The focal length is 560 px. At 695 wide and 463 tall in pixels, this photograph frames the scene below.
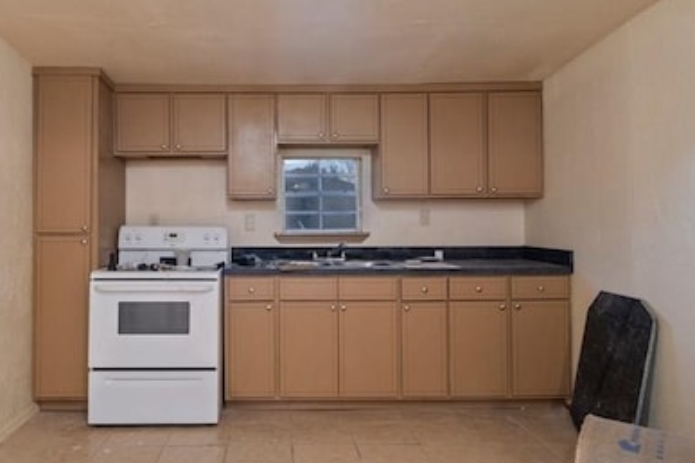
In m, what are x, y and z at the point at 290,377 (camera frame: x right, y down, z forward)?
(-0.38, 0.92, 3.59)

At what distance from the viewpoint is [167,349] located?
10.7 feet

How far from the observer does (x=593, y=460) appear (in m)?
2.30

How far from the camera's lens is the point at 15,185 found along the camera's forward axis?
9.88 feet

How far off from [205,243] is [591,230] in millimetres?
2411

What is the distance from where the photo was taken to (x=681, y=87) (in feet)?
8.48

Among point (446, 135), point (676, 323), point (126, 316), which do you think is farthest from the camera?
point (446, 135)

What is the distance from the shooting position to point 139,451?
9.58ft

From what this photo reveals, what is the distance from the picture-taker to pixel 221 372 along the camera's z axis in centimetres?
357

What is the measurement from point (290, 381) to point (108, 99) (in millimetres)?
2214

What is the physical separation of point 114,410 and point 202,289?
864 mm

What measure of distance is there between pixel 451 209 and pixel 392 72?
1186 millimetres

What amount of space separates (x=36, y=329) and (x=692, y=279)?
11.3 feet

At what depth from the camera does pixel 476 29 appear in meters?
2.93

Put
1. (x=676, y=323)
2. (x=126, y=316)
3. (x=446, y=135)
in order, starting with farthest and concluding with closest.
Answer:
1. (x=446, y=135)
2. (x=126, y=316)
3. (x=676, y=323)

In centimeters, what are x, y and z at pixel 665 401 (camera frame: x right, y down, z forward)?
(142, 76, 282)

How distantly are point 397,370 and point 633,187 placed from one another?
5.59 feet

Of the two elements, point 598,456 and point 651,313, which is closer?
point 598,456

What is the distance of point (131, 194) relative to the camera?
4.01m

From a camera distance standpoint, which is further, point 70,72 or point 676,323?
point 70,72

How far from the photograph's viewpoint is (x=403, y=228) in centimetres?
428

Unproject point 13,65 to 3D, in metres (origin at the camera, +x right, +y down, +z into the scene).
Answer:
(-1.91, -0.95, 2.94)
